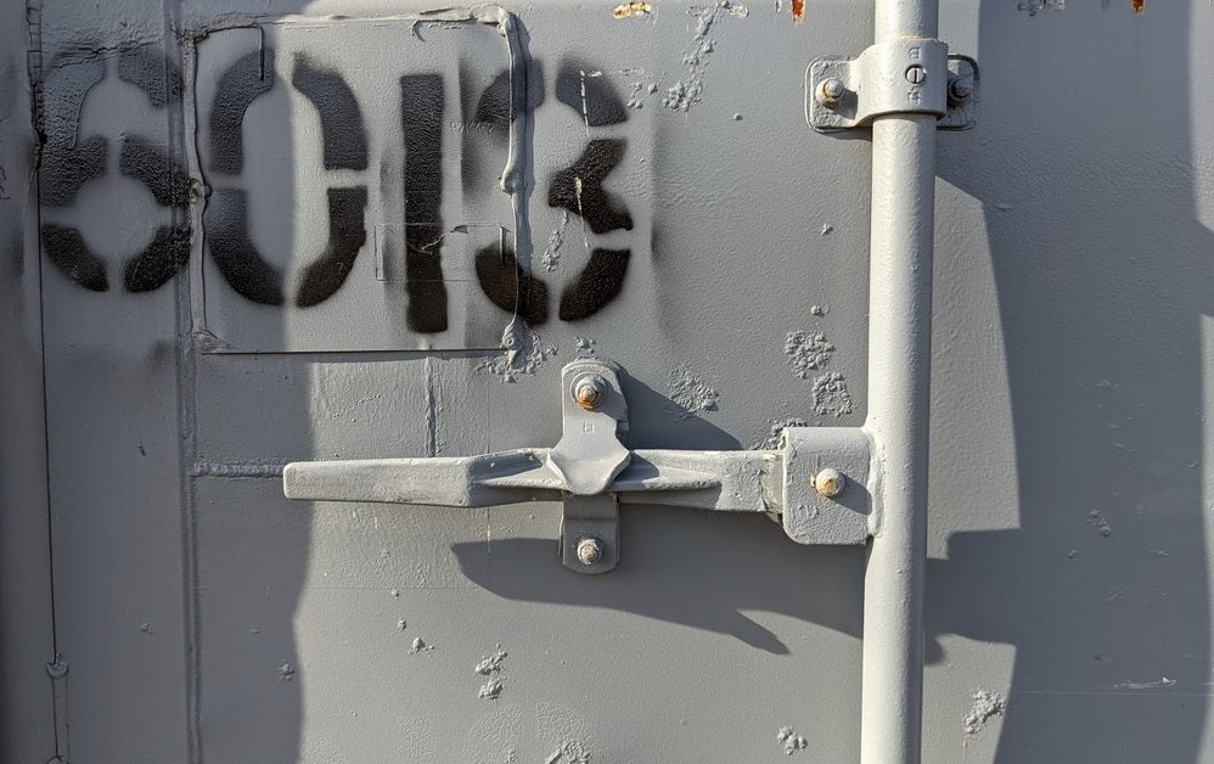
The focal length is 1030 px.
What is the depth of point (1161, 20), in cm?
64.0
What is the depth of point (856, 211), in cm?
65.4
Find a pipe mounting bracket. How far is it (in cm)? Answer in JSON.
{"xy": [892, 85], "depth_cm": 59.6}
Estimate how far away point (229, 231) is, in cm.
67.5
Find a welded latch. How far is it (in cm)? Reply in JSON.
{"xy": [623, 476], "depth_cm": 64.3}
